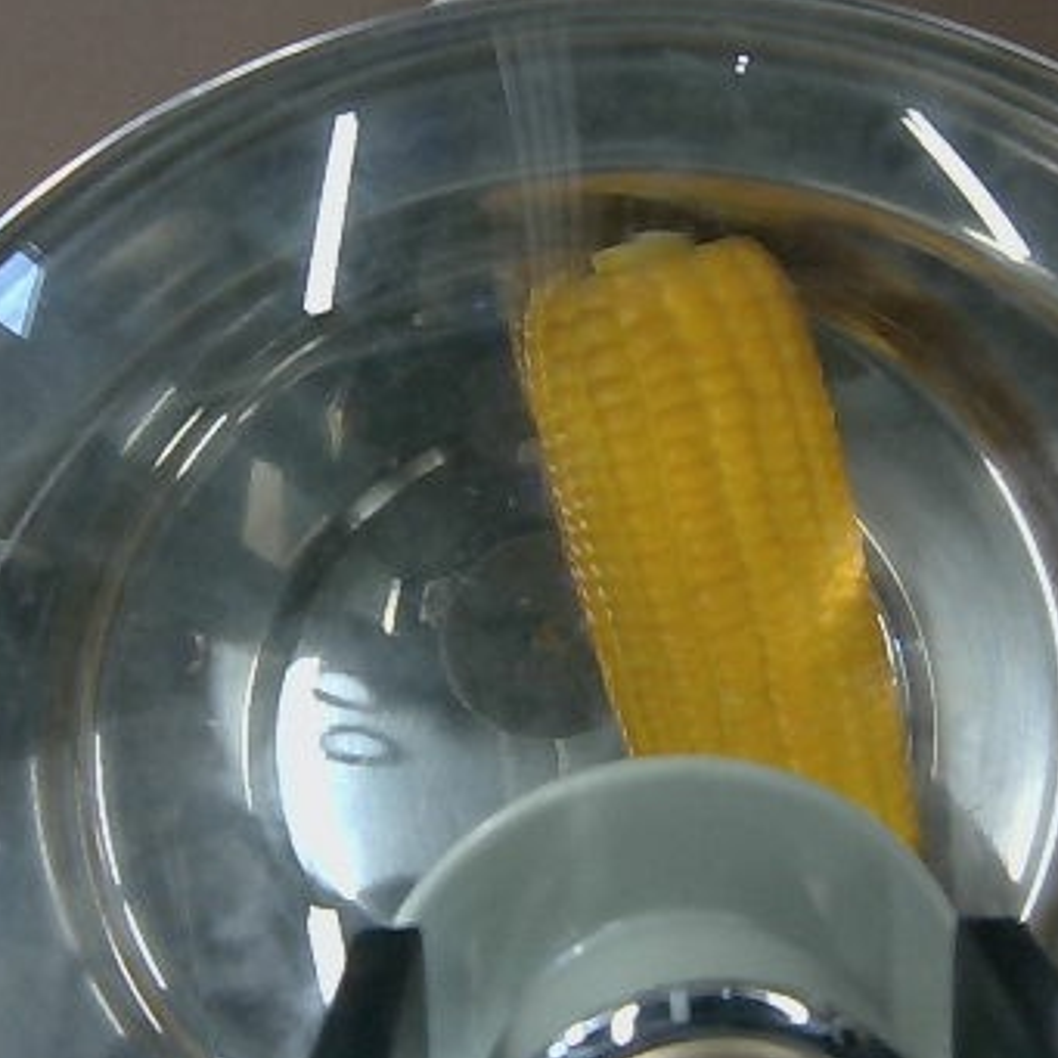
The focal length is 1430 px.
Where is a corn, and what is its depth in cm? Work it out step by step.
Pixel: (671, 367)
Edges: (578, 588), (855, 520)
Apparent size = √((855 - 578)² + (588 - 520)²) = 285 px
True size ≈ 4.7 cm
Distance from the camera = focal length × true size / apparent size = 1430 × 4.7 / 285 = 23.6 cm
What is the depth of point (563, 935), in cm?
15.1
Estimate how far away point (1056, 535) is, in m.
0.25
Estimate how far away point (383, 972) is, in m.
0.14
